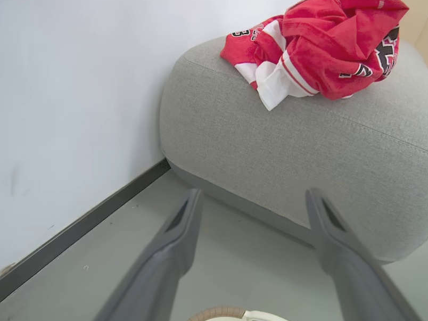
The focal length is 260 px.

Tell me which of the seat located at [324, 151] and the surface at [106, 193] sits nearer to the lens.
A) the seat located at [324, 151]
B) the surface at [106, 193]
A)
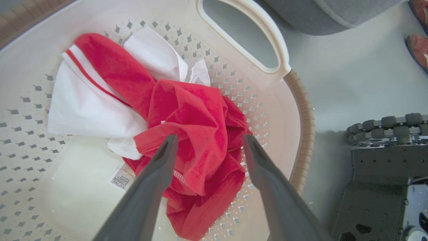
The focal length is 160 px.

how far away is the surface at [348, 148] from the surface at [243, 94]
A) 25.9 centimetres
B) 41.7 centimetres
B)
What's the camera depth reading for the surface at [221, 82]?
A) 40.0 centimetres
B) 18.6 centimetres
B)
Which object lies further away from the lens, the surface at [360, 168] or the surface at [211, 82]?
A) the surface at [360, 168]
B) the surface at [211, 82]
A)
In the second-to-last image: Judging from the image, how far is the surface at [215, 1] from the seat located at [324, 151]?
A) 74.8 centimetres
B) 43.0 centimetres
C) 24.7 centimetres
B)
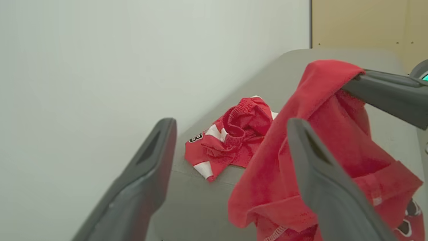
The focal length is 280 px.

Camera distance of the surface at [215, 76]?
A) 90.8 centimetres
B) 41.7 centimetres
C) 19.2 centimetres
A)
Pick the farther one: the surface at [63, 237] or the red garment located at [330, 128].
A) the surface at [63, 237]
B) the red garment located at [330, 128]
A)
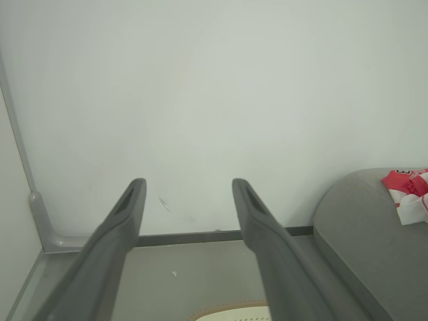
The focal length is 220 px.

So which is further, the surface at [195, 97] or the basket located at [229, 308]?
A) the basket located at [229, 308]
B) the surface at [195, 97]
B)
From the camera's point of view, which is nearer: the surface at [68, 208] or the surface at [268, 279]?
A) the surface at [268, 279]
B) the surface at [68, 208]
A)
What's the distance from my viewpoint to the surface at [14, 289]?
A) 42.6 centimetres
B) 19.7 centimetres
A)
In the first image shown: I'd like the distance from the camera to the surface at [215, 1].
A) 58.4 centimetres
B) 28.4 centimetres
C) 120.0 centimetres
A)
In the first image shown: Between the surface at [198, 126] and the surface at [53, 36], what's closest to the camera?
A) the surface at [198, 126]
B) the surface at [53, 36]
B)
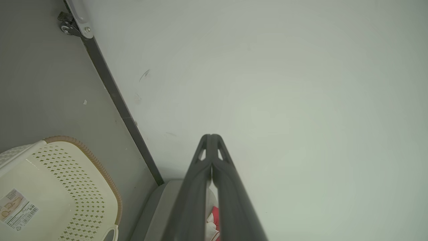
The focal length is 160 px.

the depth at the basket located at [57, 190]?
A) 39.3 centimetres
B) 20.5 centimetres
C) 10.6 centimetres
A)
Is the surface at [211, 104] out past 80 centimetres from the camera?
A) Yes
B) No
B)
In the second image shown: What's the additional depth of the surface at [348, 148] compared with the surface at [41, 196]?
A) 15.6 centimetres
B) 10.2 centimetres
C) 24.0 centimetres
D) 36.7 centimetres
C)
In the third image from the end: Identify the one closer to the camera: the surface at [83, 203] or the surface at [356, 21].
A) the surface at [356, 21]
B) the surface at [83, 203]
B)
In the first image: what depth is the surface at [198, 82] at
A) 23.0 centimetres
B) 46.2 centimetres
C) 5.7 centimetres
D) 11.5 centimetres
B)
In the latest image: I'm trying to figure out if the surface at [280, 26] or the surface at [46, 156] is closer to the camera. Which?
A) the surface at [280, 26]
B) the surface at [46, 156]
B)
